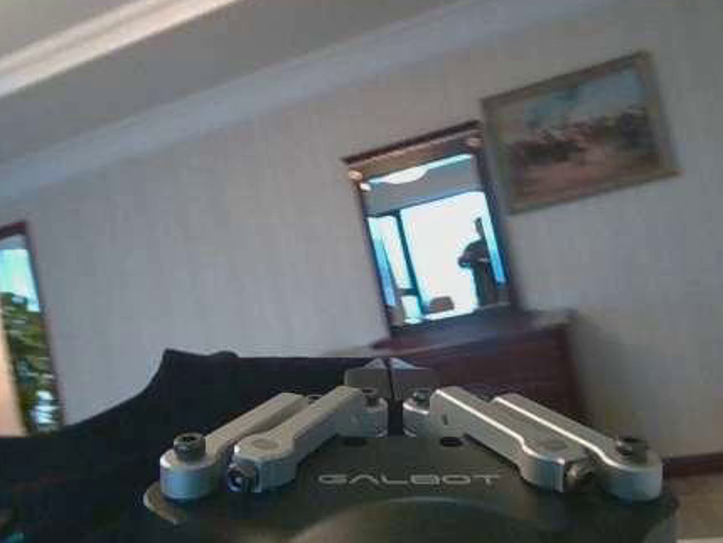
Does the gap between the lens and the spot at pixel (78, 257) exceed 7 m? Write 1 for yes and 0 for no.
0
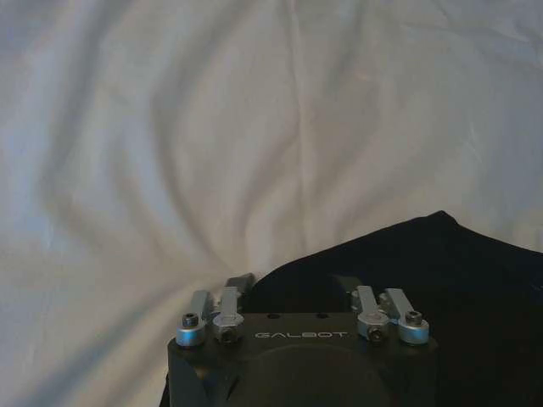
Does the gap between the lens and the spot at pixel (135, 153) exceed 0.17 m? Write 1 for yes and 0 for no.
1
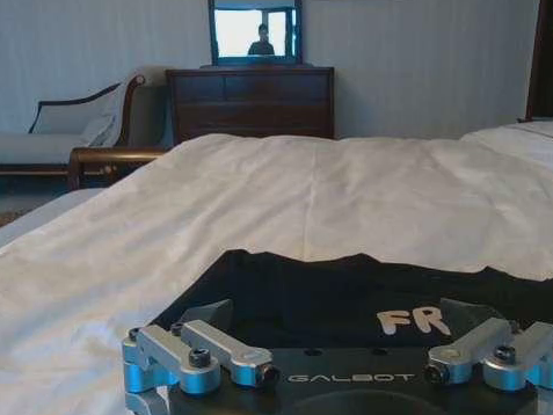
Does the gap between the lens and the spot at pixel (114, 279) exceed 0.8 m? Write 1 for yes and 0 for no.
0
